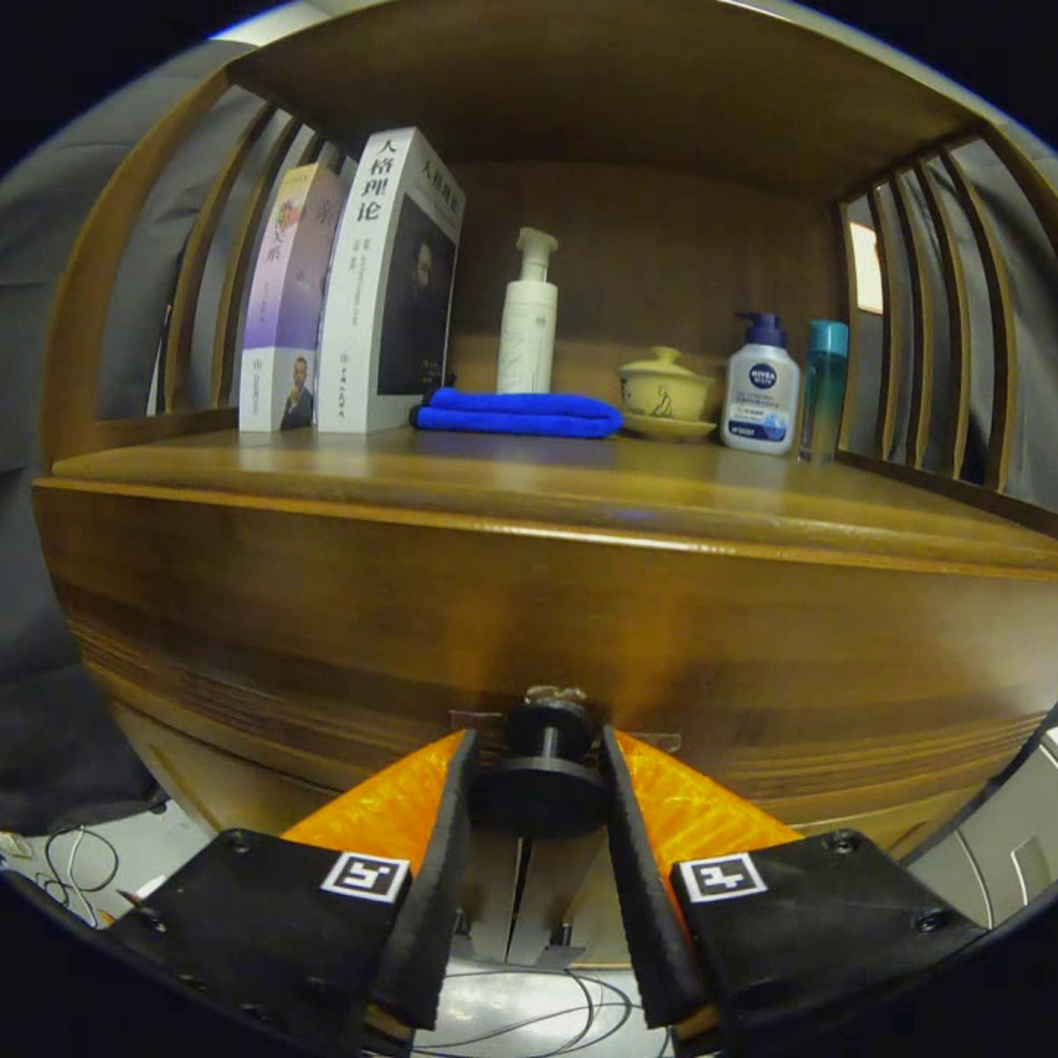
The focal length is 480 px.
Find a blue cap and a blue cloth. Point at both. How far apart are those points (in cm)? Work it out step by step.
Blue cap: at (828, 332), depth ≈ 30.3 cm
Blue cloth: at (475, 413), depth ≈ 30.3 cm
Gap across the image ≈ 29.1 cm
Depth gap = 30.3 - 30.3 = 0.0 cm
Total distance = sqrt(gap across the image^2 + depth gap^2) = sqrt(29.1^2 + 0.0^2) = 29.1 cm
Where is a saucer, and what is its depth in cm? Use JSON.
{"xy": [659, 428], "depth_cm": 34.7}
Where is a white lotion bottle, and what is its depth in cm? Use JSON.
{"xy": [763, 372], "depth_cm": 33.9}
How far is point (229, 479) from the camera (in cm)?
13.3
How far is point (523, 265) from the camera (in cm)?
33.4
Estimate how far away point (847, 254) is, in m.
0.33
